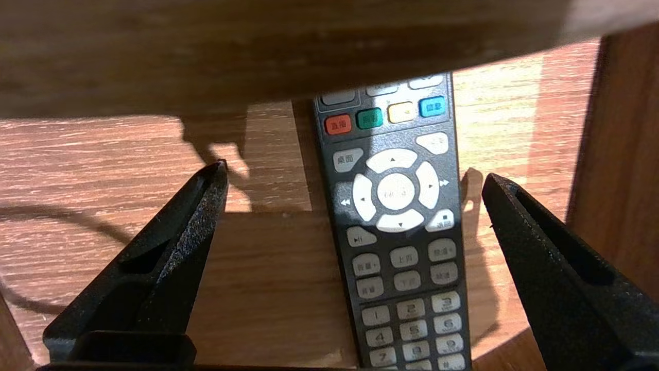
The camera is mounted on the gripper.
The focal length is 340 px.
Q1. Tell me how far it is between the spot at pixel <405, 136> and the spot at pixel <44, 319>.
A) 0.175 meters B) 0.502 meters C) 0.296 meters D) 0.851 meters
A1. A

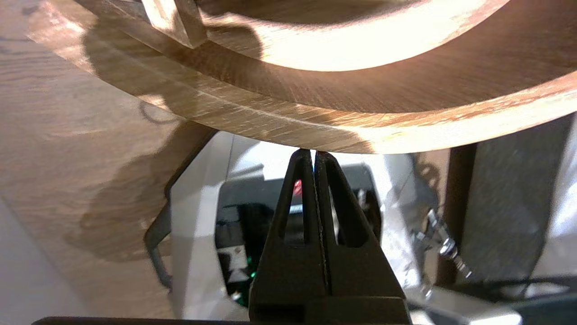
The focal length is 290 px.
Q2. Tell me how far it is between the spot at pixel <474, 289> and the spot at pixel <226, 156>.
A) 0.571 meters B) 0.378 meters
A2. B

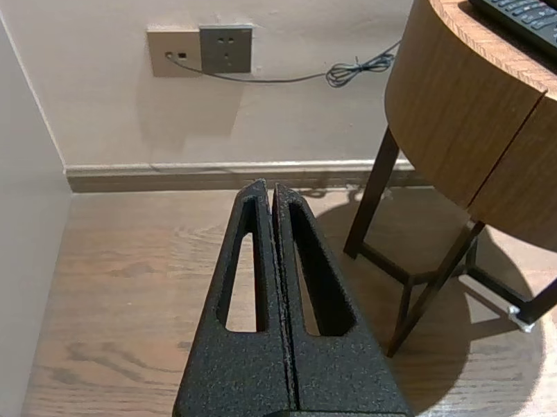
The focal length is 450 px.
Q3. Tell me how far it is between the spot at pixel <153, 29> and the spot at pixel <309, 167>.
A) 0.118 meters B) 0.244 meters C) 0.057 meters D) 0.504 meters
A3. D

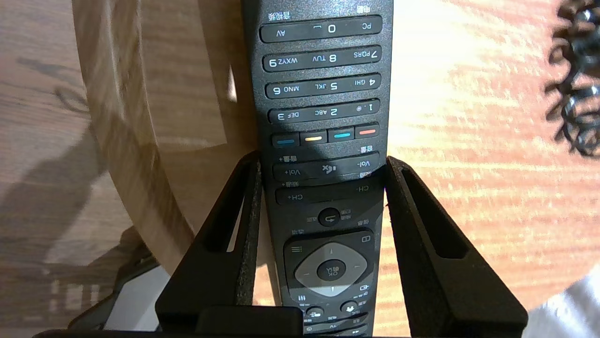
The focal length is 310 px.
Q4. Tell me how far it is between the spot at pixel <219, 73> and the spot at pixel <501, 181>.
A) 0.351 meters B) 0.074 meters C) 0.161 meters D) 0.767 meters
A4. C

